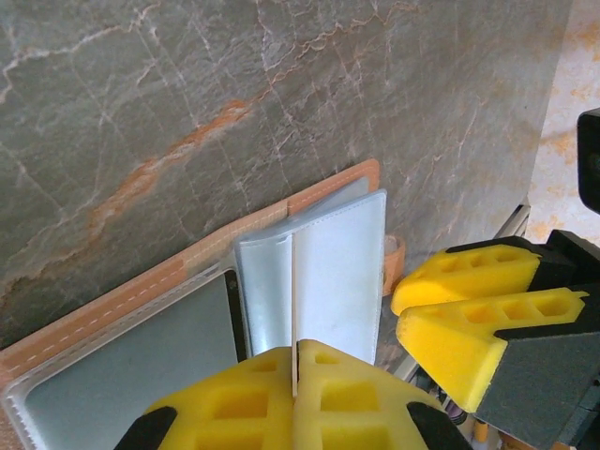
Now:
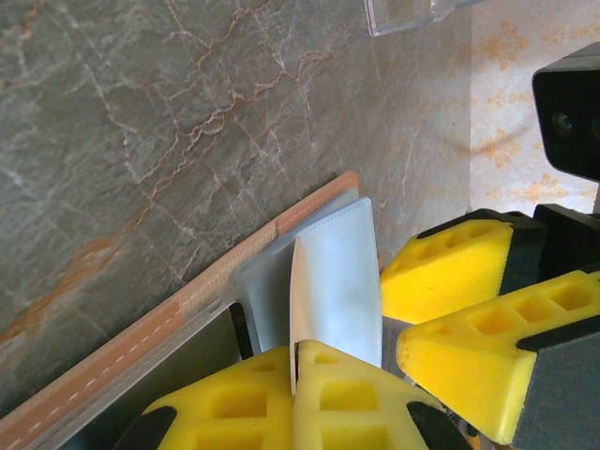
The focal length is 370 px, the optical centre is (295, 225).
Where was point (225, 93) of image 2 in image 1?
[330, 21]
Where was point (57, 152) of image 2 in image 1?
[228, 34]
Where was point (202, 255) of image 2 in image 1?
[294, 139]
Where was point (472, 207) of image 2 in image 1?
[529, 200]
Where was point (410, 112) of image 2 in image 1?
[480, 80]
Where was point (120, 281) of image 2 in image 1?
[244, 134]
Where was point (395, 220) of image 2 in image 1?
[445, 177]
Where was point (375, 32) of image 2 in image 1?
out of view
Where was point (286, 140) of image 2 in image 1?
[367, 72]
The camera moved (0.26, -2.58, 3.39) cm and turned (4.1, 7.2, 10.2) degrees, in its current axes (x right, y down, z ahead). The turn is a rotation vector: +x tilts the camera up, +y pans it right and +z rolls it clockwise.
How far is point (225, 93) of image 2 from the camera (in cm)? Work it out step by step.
Match in image 1: (330, 21)
Lens distortion: small
Without the rotation = (330, 21) rotated by (-4.1, -7.2, -10.2) degrees = (250, 55)
Parallax in y = 55 - 93 = -38 px
Pixels from centre = 55 - 225 = -170 px
Depth = (focal length * move down - pixels from centre * move ahead) / parallax = (370 * (-2.58) - (-170) * 3.39) / (-38) = (-954.6 - (-576.3)) / (-38) = -378.3 / (-38) = 10.0 cm
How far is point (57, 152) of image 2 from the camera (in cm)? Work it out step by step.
Match in image 1: (228, 34)
Lens distortion: small
Without the rotation = (228, 34) rotated by (-4.1, -7.2, -10.2) degrees = (151, 79)
Parallax in x = 151 - 57 = 94 px
Pixels from centre = 151 - 295 = -144 px
Depth = (focal length * move right - pixels from centre * move ahead) / parallax = (370 * 0.26 - (-144) * 3.39) / 94 = (96.2 - (-488.16)) / 94 = 584.36 / 94 = 6.2 cm
